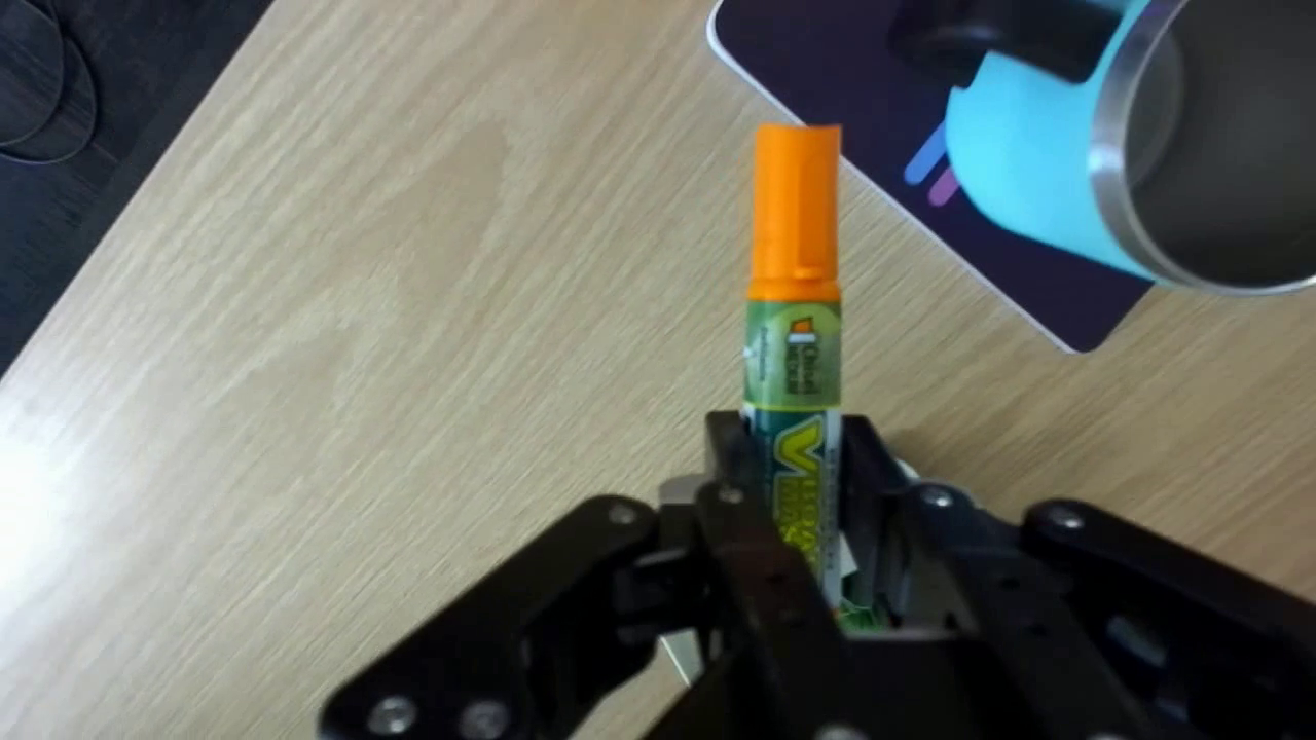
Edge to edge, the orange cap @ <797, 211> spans 0.017 meters.
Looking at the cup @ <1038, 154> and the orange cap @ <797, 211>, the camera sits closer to the orange cap.
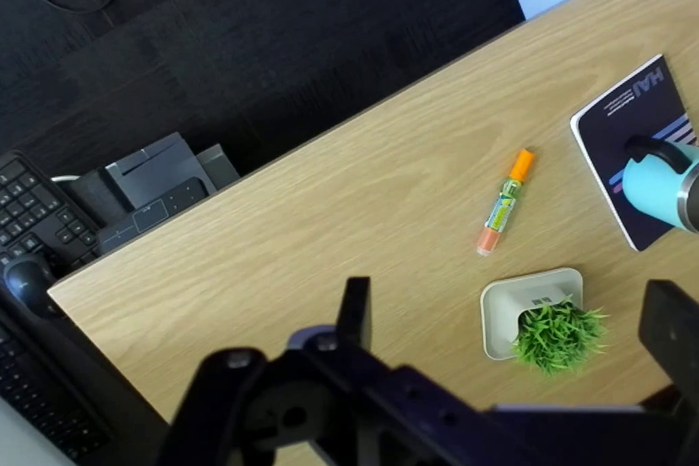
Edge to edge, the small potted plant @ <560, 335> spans 0.100 meters.
